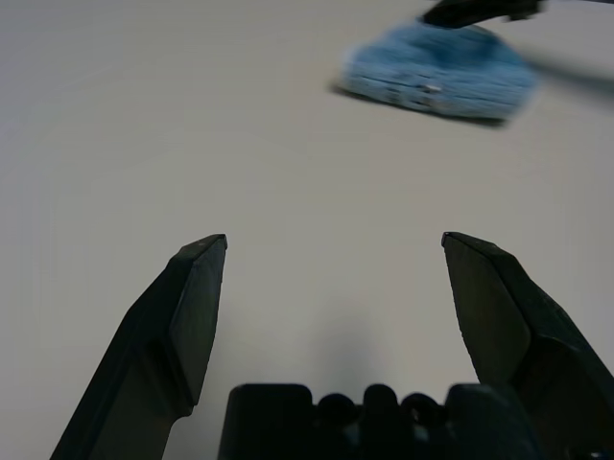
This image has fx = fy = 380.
Does the camera see point (x=335, y=356) from a shorter distance than the rag seen at (x=437, y=72)? It may not be in the frame, in which case answer "none".
Answer: yes
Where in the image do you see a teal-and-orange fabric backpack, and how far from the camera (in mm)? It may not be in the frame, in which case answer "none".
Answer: none
